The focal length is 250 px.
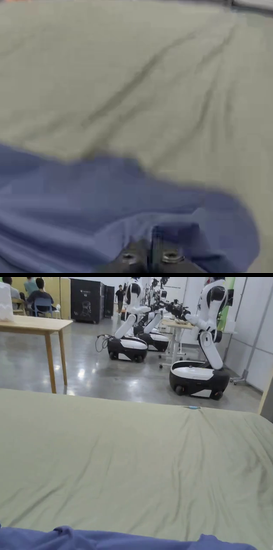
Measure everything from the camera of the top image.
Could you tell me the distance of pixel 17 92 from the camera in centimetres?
37.7

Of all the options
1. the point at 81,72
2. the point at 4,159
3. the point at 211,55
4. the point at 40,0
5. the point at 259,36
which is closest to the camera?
the point at 4,159

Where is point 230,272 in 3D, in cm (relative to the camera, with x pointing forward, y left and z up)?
(15.5, -6.9, -10.1)

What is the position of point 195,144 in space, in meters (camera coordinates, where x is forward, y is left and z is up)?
(0.284, -0.070, -0.009)

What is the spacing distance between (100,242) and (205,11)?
0.889 meters

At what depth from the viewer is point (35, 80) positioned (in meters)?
0.404

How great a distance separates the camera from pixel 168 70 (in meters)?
0.425

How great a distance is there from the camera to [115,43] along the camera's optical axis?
0.527 metres

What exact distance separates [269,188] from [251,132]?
92 mm

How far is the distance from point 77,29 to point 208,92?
0.426 metres

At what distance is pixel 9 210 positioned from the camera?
180mm

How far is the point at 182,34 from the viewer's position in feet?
1.901

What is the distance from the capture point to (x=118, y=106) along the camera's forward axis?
343mm

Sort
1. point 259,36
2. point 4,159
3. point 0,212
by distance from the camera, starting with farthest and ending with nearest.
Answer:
point 259,36 → point 4,159 → point 0,212

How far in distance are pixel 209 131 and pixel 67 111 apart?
19.4 cm

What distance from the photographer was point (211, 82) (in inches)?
15.48

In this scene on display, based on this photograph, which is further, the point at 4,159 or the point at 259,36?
the point at 259,36

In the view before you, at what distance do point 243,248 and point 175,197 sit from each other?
0.078 m

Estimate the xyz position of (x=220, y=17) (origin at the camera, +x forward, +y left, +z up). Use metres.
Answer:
(0.741, -0.280, 0.406)

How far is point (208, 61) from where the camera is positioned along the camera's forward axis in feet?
1.498

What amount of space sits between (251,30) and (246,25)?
60mm

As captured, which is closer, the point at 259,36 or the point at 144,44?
the point at 144,44

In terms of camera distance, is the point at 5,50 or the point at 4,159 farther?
the point at 5,50
